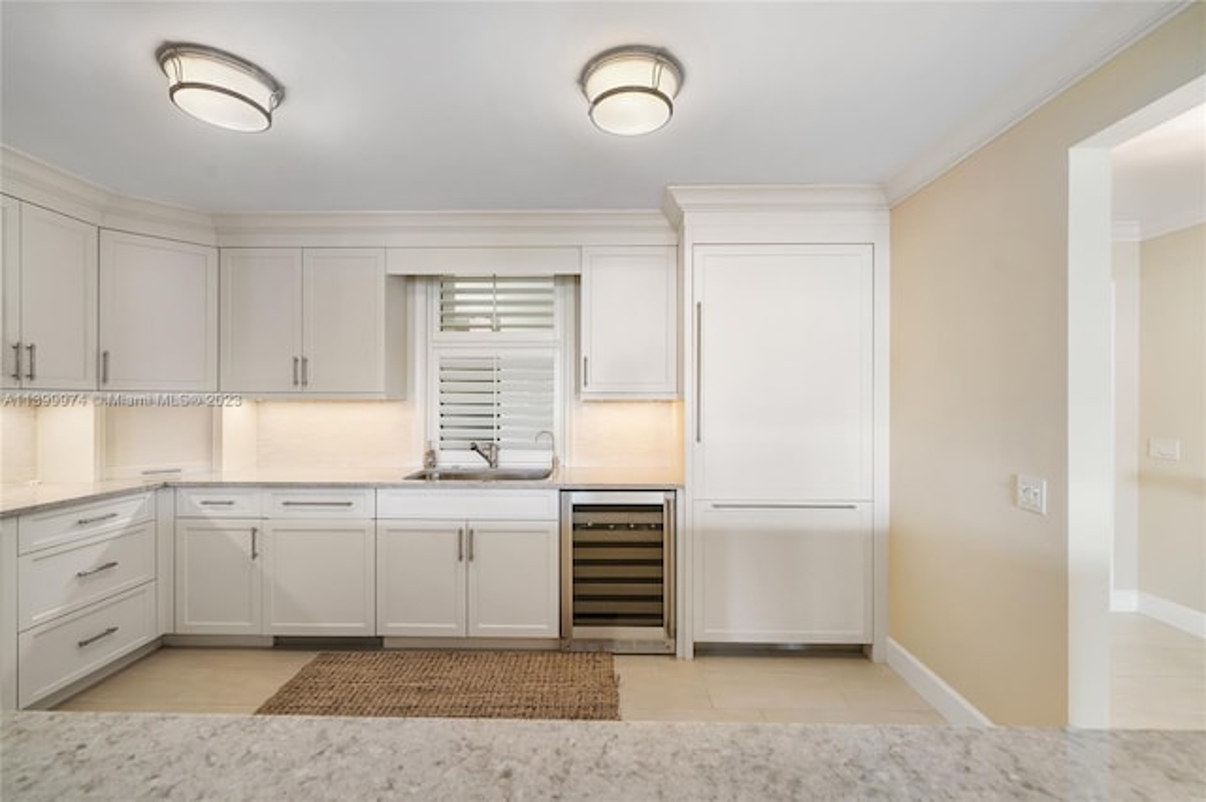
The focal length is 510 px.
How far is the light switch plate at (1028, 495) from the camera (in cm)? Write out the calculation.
Endpoints: (1030, 476), (1030, 512)
Real size ≈ 13.1 cm
Apparent size = 512 - 476 = 36 px
Depth = focal length * real size / apparent size = 510 * 13.1 / 36 = 185.6 cm
